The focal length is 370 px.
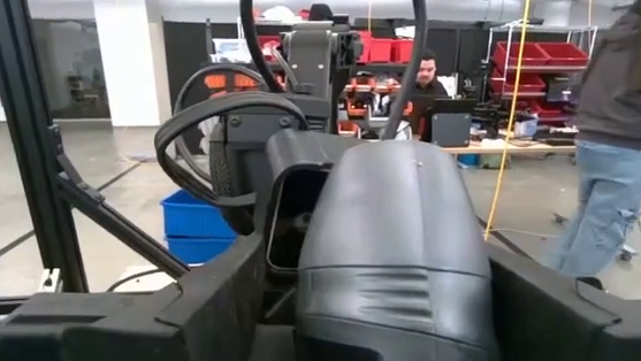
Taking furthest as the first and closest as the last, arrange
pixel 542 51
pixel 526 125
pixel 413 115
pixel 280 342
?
pixel 542 51 → pixel 526 125 → pixel 413 115 → pixel 280 342

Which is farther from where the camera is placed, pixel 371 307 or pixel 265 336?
pixel 265 336

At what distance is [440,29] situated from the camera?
466.2 centimetres

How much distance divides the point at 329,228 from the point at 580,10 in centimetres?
610.3

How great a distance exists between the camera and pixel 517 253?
2652 mm

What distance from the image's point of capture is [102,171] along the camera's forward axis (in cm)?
391.7

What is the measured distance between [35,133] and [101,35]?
17.846 ft

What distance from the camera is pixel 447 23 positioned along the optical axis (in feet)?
15.239

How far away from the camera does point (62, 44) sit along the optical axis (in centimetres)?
490.9

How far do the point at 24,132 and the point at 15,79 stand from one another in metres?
0.060

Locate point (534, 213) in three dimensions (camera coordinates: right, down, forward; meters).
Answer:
(1.898, 0.291, 3.280)

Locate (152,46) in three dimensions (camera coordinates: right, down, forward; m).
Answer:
(-2.253, -1.796, 4.999)

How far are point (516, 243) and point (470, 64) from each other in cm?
280.9

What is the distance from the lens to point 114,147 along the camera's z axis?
15.757 ft

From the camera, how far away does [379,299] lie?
7.8 centimetres

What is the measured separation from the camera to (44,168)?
45.3cm

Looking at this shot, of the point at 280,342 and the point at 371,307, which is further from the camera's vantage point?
the point at 280,342

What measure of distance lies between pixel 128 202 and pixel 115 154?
1.712 m

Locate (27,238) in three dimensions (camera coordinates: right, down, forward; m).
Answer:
(-2.144, 0.425, 2.691)

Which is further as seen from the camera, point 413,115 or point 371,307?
point 413,115

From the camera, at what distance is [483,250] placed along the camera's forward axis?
0.087 metres

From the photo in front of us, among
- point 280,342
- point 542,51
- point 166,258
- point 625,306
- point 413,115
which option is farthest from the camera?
point 542,51

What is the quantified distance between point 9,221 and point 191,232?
73.73 inches
